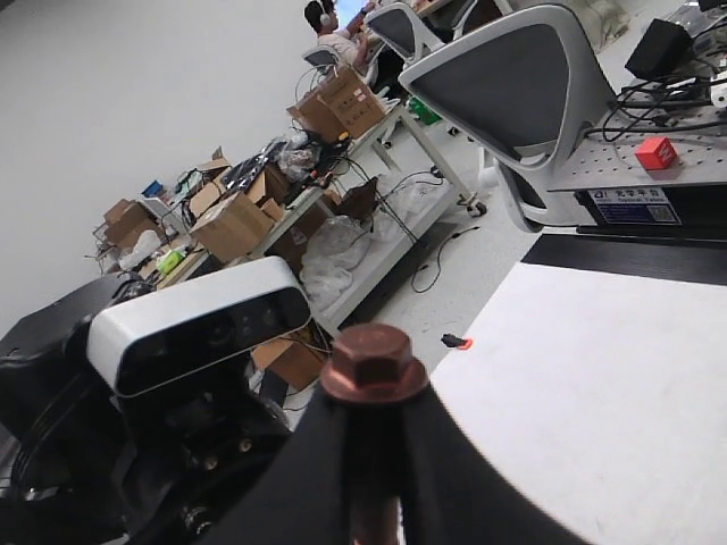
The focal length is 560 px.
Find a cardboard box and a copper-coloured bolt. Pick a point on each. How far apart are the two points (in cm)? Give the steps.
Cardboard box: at (231, 229), depth ≈ 221.6 cm
Copper-coloured bolt: at (372, 368), depth ≈ 9.7 cm
Difference across the image ≈ 55.1 cm
Depth difference = 221.6 − 9.7 = 211.9 cm
Total distance = √(difference across the image² + depth difference²) = √(55.1² + 211.9²) = 218.9 cm
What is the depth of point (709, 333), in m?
0.564
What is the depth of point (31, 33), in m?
3.696
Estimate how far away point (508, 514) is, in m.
0.069
